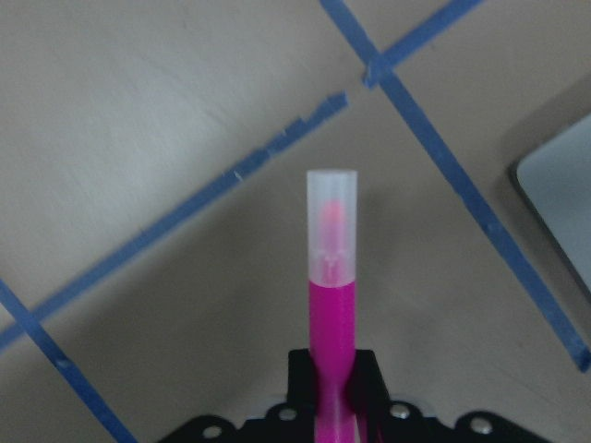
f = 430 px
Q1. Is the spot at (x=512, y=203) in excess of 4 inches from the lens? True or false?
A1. True.

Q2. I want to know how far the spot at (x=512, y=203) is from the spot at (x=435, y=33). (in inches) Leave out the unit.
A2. 3.8

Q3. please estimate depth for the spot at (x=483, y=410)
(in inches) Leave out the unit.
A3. 9.7

